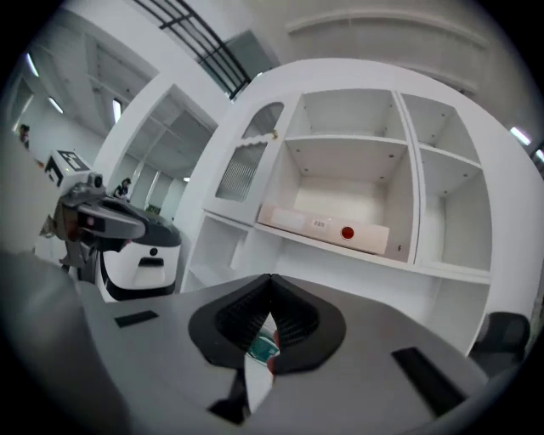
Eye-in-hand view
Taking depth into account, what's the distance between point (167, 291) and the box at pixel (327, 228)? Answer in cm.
About 115.9 cm apart.
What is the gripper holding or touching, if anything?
Possibly a white, green and red item
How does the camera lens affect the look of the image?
The wide-angle lens bends straight lines and leaves the corners dark.
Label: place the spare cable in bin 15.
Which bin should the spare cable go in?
The spare cable should go in bin 15.
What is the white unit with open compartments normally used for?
It is normally used for storing or displaying things.
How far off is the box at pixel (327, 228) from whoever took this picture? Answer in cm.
Somewhere near 26.5 cm.
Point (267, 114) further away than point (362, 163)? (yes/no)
Yes.
